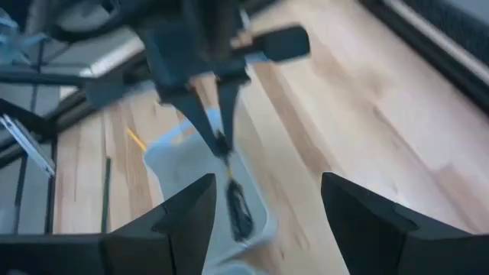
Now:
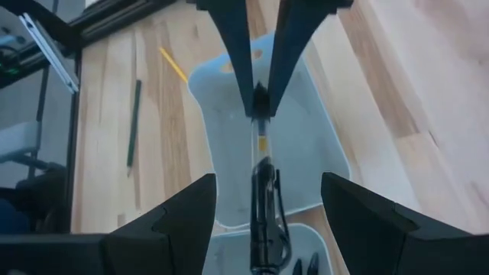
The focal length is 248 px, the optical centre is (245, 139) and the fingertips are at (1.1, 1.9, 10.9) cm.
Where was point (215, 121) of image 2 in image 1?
[170, 182]
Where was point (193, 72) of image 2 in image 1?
[149, 147]
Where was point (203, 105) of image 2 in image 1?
[160, 173]
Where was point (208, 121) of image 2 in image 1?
[164, 186]
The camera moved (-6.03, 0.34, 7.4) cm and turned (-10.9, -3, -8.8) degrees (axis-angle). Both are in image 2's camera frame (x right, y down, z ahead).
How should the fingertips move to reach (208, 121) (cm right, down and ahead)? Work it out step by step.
Same point in image 1: (164, 186)
Lens distortion: small
With the camera's turn undone = (164, 186) rotated by (10.9, 3, 8.8) degrees = (177, 127)
Disparity in x = 177 - 208 = -31 px
Pixels from centre = 177 - 245 = -68 px
Depth = (focal length · move right - pixels from centre · move ahead) / disparity = (248 · (-6.03) - (-68) · 7.4) / (-31) = (-1495.44 - (-503.2)) / (-31) = -992.24 / (-31) = 32.0 cm
Right of the camera = (x - centre x) · depth / focal length = (208 - 245) · 32.0 / 248 = -4.8 cm
Down from the camera = (y - centre y) · depth / focal length = (121 - 139) · 32.0 / 248 = -2.3 cm
Offset = (right, down, depth) - fingertips = (-4.8, -2.3, 32.0) - (1.1, 1.9, 10.9) = (-5.9, -4.2, 21.1) cm
Between the fingers? no
